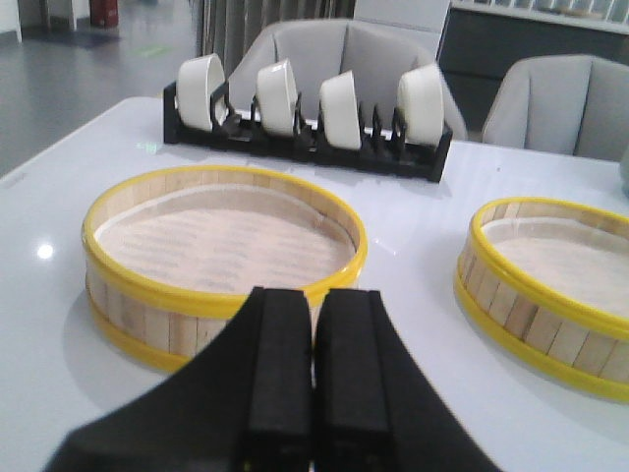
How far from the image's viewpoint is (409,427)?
7.1cm

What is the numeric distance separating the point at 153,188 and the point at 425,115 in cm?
38.8

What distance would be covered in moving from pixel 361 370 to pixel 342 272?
0.265m

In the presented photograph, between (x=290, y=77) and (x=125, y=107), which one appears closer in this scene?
(x=290, y=77)

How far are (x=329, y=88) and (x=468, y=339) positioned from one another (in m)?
0.407

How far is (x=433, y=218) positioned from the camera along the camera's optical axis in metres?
0.589

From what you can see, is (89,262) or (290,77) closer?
(89,262)

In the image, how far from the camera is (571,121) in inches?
42.20

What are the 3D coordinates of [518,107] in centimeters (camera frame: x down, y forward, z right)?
(-22.1, 100.7, 42.2)

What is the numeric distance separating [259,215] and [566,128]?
0.867 meters

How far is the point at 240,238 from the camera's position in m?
0.445

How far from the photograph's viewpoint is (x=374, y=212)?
58.4 cm

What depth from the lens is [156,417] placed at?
0.068 m

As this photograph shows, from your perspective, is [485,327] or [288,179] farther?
[288,179]

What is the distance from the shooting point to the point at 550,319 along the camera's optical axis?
354 mm

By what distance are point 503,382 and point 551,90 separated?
0.886 metres

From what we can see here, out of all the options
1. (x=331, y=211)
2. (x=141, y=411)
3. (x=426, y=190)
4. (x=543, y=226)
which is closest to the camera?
(x=141, y=411)

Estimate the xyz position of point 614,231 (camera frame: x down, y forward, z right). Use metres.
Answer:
(0.018, 0.504, 0.311)

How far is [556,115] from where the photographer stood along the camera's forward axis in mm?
1063

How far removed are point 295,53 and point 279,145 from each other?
0.392m

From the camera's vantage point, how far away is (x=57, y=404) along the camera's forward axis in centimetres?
29.1

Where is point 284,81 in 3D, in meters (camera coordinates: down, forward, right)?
(-0.186, 0.674, -0.043)

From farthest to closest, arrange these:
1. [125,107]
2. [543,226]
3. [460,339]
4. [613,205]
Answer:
[125,107], [613,205], [543,226], [460,339]
